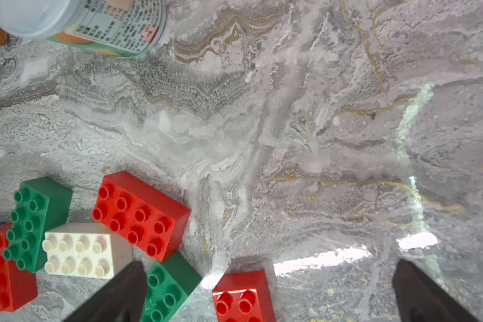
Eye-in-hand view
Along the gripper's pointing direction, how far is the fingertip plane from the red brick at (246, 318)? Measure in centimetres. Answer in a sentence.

Along the tool axis, the red brick at (246, 318) sits beyond the tool tip by 3.3cm.

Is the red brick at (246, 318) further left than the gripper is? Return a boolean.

True

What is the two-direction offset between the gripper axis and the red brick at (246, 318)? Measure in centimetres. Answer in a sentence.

In the gripper's own frame, pointing the fingers straight at the red brick at (246, 318) calls for a shift of 1.4cm left and 8.3cm down.

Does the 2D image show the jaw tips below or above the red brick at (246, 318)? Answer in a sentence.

The jaw tips appear above the red brick at (246, 318) in the 2D image.

